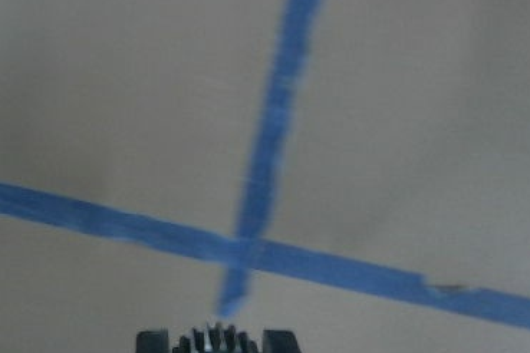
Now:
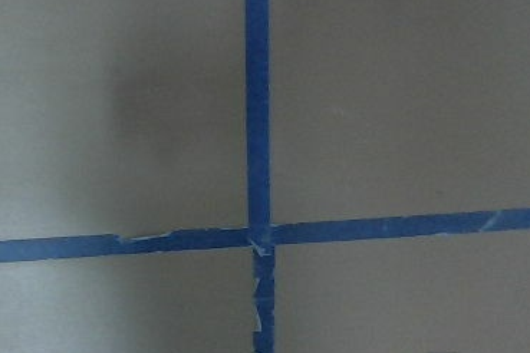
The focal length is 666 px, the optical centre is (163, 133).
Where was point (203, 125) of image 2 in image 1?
out of view
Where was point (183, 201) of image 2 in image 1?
out of view
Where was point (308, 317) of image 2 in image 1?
out of view
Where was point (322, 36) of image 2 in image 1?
out of view
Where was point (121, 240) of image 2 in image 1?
out of view
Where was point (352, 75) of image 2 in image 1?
out of view
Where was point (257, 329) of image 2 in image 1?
out of view
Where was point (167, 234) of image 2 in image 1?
out of view
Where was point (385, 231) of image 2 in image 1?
out of view
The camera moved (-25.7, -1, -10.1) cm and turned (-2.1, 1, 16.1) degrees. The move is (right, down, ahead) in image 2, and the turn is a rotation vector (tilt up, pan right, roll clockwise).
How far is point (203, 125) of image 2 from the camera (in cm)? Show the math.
Match in image 1: out of view, so can't triangulate
Depth by eye ≈ 28.5 cm
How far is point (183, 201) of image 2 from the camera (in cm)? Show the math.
Match in image 1: out of view, so can't triangulate
Depth by eye ≈ 29.2 cm
